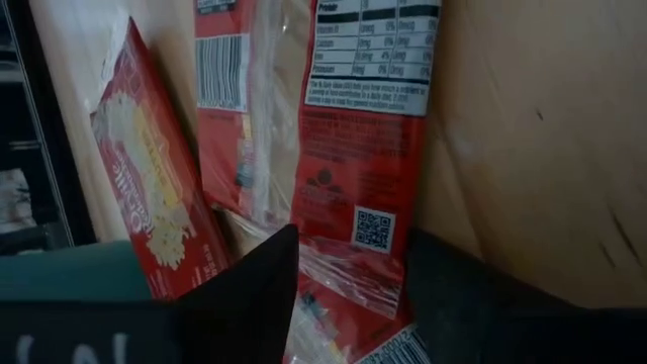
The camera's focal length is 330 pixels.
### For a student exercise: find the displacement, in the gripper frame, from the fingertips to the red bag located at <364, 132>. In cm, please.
Right: 0 centimetres; up: 4 centimetres; back: 1 centimetre.

